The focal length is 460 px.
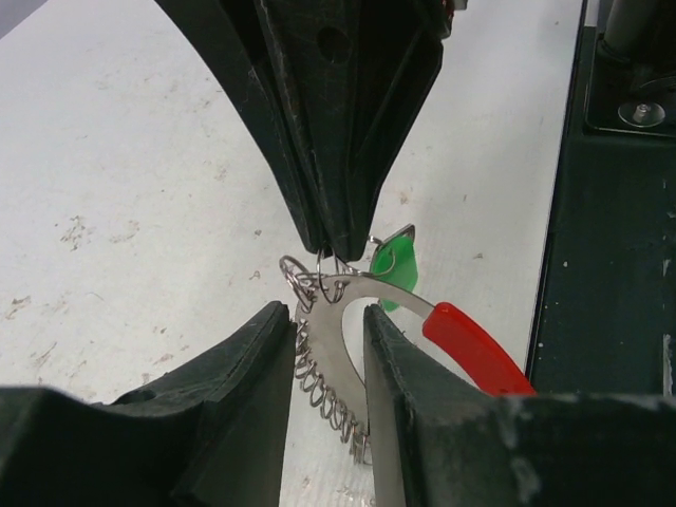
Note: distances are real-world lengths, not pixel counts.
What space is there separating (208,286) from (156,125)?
20.5 cm

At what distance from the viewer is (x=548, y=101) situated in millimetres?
361

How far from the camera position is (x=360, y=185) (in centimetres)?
14.7

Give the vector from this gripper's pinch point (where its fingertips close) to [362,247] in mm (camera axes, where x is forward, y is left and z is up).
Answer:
(10, -13, 21)

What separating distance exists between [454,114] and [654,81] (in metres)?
0.145

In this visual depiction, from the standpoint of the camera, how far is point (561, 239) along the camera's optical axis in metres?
0.289

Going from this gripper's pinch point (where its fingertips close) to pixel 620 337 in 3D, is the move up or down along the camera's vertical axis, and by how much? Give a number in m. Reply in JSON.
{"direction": "down", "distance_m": 0.027}

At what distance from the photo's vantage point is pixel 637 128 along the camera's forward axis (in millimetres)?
323

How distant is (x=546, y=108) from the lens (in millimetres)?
358

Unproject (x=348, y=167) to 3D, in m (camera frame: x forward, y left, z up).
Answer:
(0.134, -0.003, 0.025)

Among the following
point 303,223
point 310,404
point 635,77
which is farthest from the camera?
point 635,77

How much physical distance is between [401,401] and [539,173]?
296 millimetres

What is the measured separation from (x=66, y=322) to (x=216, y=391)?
29.9 cm

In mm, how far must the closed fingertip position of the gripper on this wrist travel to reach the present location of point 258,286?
167

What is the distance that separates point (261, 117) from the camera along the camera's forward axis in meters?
0.132

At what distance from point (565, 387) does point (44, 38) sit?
702 mm

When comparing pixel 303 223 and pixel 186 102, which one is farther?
pixel 186 102

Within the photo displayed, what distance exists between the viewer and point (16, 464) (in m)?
0.031

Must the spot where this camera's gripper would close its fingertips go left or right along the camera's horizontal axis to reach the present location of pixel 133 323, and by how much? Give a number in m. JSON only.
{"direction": "left", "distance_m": 0.135}

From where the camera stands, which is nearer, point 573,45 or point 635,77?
point 635,77

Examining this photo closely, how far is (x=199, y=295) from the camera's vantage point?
0.313 metres

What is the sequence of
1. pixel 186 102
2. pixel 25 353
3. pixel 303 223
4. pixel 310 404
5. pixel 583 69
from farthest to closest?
pixel 186 102
pixel 583 69
pixel 25 353
pixel 310 404
pixel 303 223

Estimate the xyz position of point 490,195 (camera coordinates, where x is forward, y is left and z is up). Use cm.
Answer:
(31.8, -10.6, 4.0)

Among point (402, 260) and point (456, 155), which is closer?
point (402, 260)

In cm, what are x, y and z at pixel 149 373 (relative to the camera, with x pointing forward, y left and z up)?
(28.6, 11.8, -7.5)

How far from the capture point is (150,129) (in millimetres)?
434

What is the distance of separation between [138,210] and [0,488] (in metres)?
0.372
